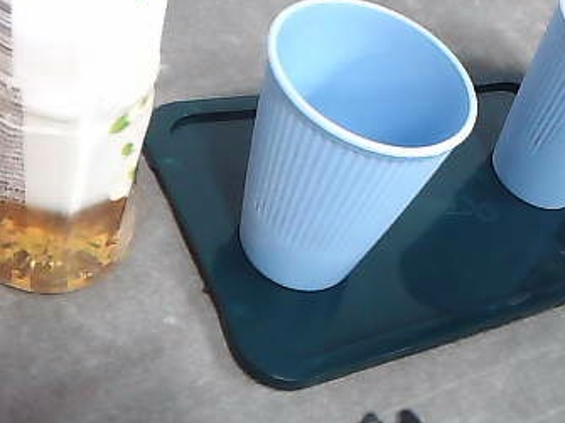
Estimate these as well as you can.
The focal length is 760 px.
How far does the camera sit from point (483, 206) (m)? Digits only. 0.417
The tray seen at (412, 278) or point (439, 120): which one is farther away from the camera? tray seen at (412, 278)
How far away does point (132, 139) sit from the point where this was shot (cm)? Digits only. 26.2
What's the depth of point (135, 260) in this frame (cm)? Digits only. 34.3
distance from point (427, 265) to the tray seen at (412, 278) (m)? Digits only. 0.013
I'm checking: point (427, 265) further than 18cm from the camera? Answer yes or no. Yes
